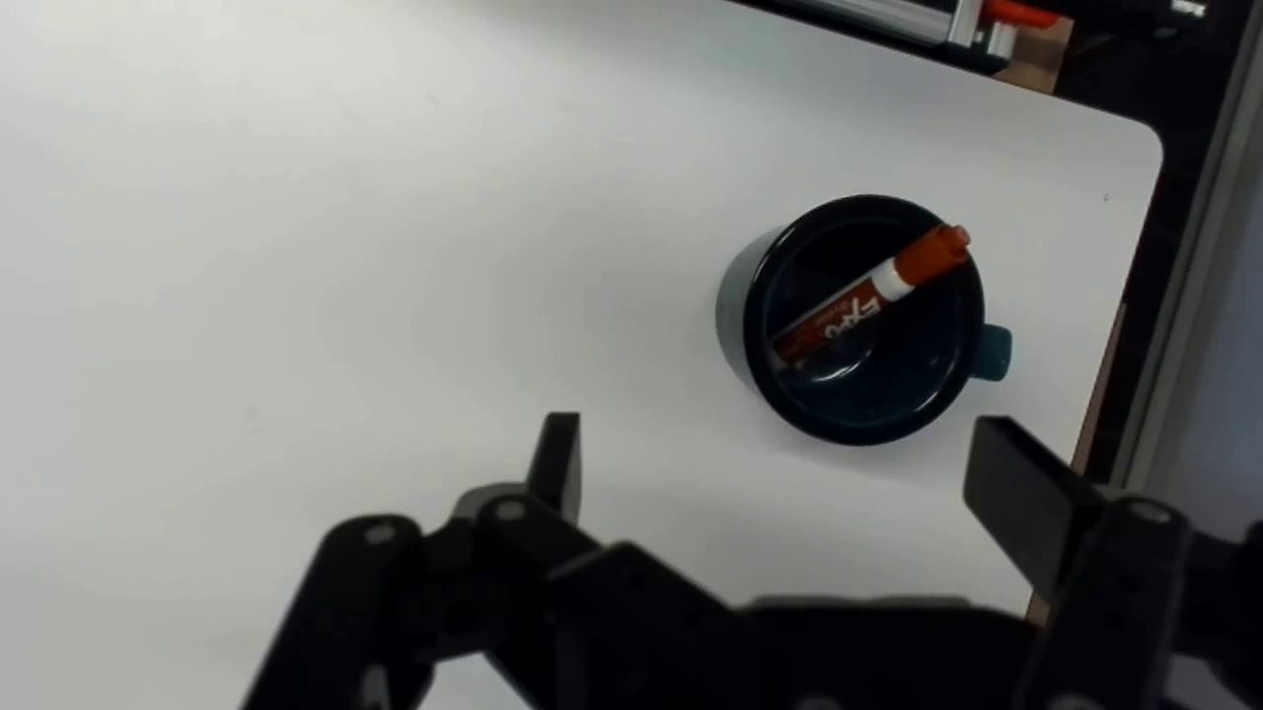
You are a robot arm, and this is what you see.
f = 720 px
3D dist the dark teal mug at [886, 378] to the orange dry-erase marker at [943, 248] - 3.2 inches.
